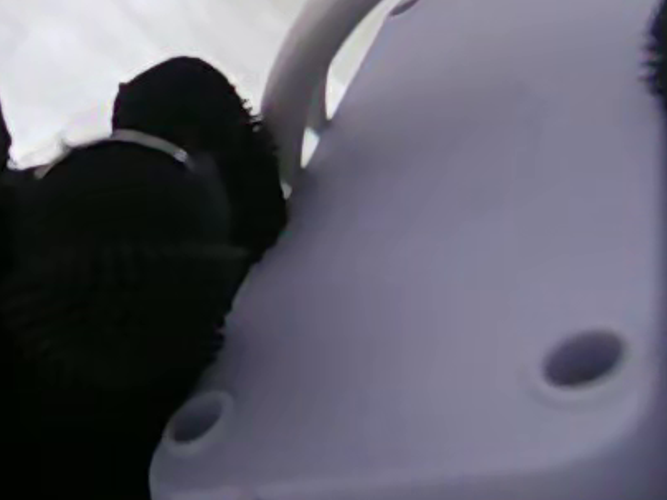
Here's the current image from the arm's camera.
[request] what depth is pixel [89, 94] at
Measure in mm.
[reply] 611 millimeters.
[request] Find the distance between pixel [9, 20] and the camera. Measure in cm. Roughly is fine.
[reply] 58 centimeters.
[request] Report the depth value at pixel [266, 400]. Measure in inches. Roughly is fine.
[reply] 3 inches.
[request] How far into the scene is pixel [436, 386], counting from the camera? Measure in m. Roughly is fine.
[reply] 0.08 meters.
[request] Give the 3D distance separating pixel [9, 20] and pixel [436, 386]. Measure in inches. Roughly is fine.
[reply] 23 inches.
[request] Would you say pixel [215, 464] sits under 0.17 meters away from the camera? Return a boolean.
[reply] True
